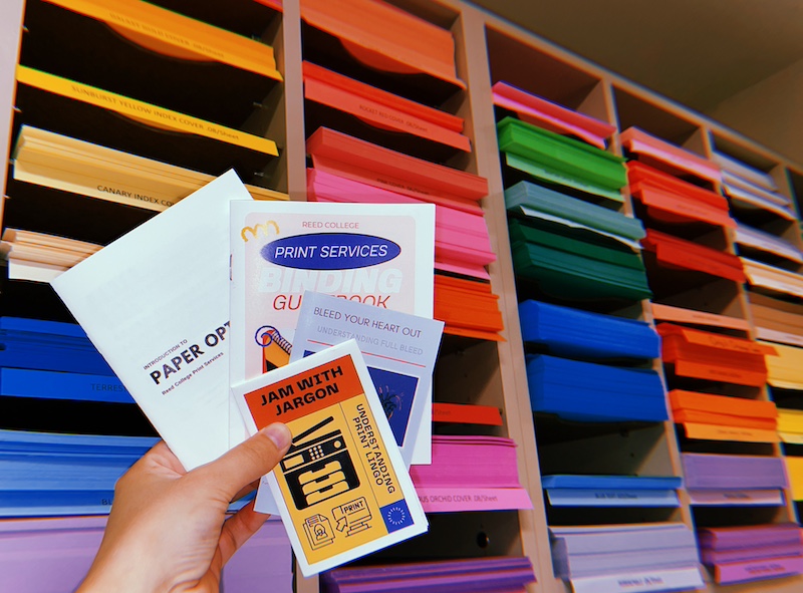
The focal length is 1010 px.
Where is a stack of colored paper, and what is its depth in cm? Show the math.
Pixel: (81, 194)
Edge pixels: (9, 184), (286, 196)
Size in pixels = sqrt((286 - 9)^2 + (196 - 184)^2) = 277 px
Physical size ≈ 28.0 cm
Depth = focal length * physical size / size in pixels = 1010 * 28.0 / 277 = 102.1 cm
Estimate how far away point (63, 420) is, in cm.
108.3
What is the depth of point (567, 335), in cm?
127.6
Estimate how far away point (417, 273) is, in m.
0.914
